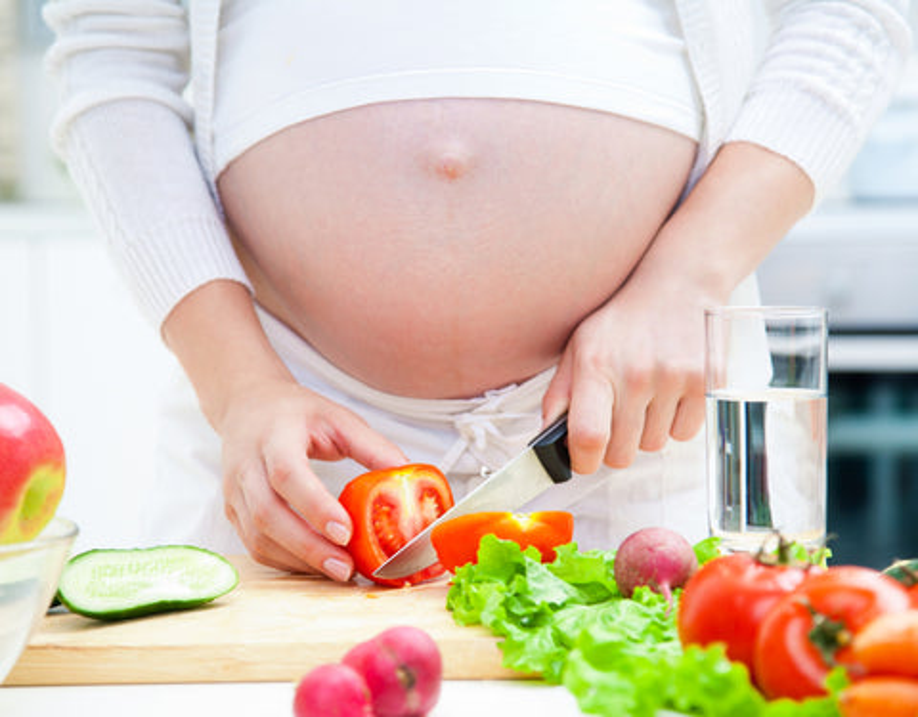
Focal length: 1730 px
Seen from the camera, the red tomato at (819, 628) lies at a depth of 77.2 centimetres.
The width across the glass of water at (765, 425) works out to 7.2 centimetres.
Lengthwise, the red tomato at (819, 628) comes in at around 7.5 centimetres.
Seen from the camera, the cucumber slice lies at a depth of 103.7 centimetres.
To grasp the cucumber slice, the gripper must open about 3.9 centimetres.
